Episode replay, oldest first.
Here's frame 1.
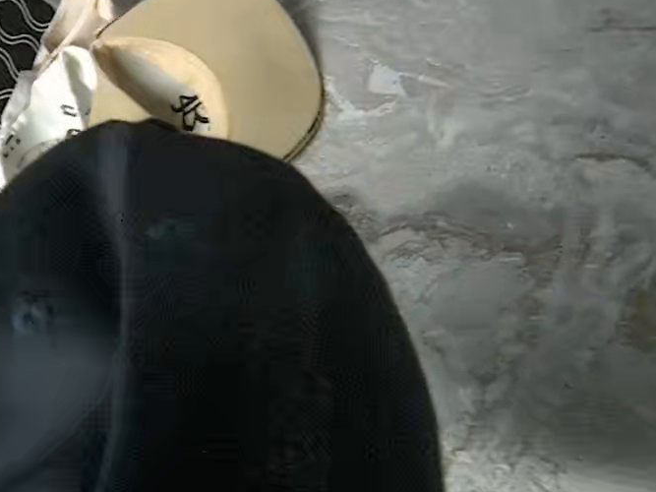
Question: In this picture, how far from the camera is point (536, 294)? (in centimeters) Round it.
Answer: 44 centimetres

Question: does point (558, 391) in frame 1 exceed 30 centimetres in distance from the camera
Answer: yes

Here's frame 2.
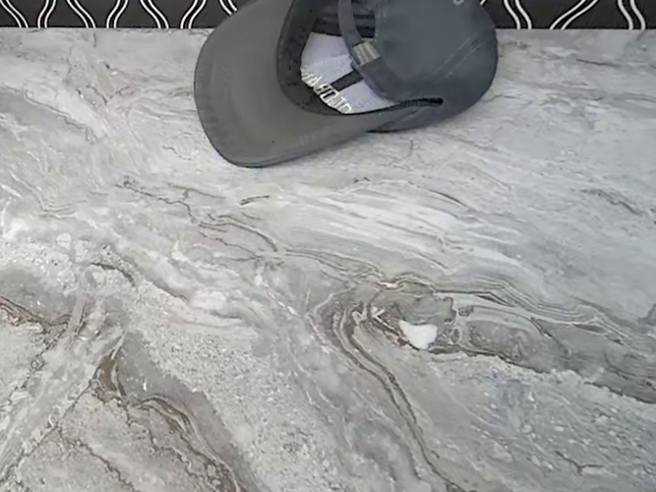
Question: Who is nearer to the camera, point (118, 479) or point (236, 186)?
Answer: point (118, 479)

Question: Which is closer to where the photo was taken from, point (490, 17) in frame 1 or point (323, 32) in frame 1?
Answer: point (490, 17) in frame 1

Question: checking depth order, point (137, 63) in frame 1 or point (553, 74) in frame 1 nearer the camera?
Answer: point (553, 74) in frame 1

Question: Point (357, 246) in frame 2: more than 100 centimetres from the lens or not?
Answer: no

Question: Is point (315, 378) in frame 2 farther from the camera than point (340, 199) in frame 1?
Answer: no

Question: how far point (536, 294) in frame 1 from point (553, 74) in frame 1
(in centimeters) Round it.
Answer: 13 centimetres

